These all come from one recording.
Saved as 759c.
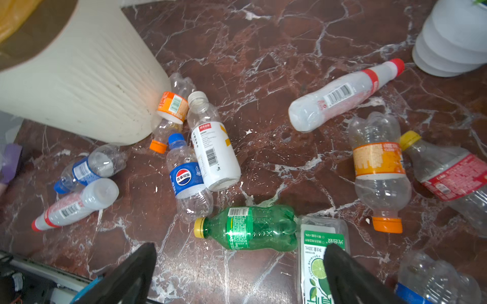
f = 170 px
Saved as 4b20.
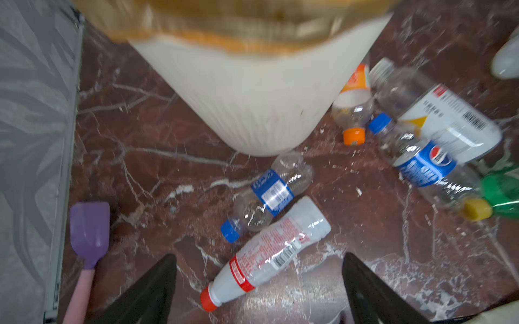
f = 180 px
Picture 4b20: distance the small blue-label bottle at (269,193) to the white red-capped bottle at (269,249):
6.8cm
